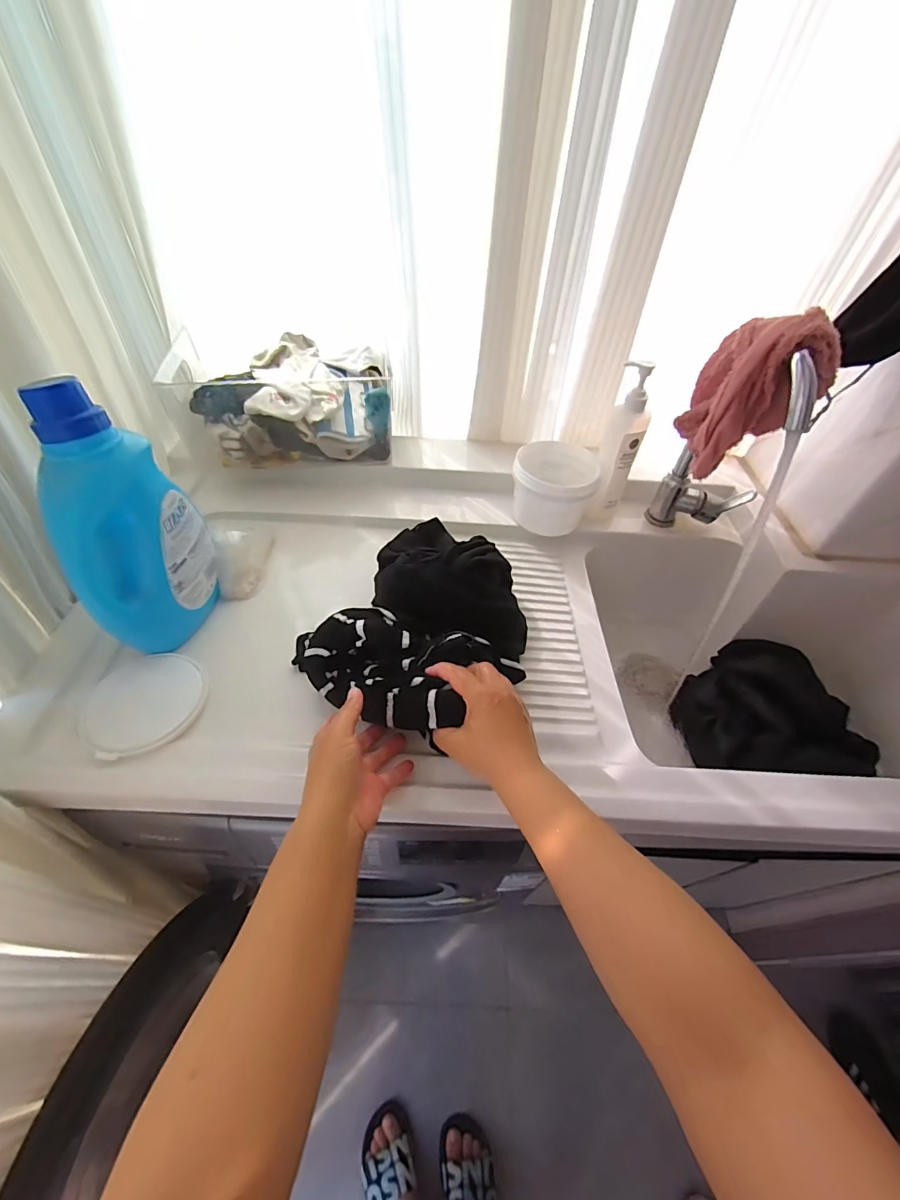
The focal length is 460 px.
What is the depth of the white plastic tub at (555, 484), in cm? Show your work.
Edges: (554, 441), (554, 537)
Real size ≈ 14.9 cm
Size in pixels = 537 - 441 = 96 px
Distance from the camera = focal length × real size / size in pixels = 460 × 14.9 / 96 = 71.4 cm
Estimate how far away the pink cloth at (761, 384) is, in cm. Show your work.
Edges: (677, 433), (835, 327)
Real size ≈ 22.1 cm
Size in pixels = √((835 - 677)² + (433 - 327)²) = 190 px
Distance from the camera = focal length × real size / size in pixels = 460 × 22.1 / 190 = 53.5 cm
